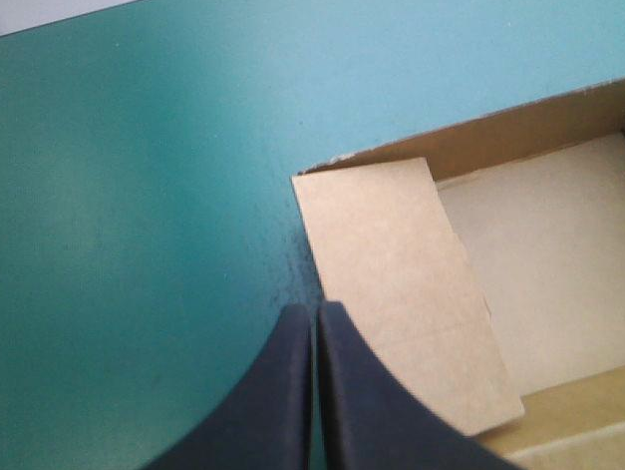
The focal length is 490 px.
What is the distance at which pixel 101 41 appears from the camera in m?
0.461

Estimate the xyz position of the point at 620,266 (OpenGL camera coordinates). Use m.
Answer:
(0.234, -0.024, -0.383)

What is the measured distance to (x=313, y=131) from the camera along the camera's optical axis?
0.426m

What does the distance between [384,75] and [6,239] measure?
1.160ft

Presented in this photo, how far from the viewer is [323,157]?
41.9 centimetres

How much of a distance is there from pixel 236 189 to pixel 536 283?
9.82 inches

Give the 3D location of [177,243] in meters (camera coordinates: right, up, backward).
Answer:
(-0.111, -0.007, -0.408)

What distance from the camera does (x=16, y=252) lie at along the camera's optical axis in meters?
0.412

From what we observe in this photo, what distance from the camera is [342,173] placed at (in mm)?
279

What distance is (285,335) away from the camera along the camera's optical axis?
0.325ft

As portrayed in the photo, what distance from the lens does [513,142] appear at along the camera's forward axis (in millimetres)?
354

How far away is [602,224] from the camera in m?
0.391

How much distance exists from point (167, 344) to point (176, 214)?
10.6cm

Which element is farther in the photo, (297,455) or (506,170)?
(506,170)

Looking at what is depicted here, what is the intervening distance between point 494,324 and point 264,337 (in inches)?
6.84

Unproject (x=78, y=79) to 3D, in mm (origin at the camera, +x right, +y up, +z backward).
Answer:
(-217, 144, -451)

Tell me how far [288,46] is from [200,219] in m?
0.180

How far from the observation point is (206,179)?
1.381ft

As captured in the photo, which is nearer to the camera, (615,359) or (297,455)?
(297,455)

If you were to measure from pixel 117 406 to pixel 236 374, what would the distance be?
0.302ft
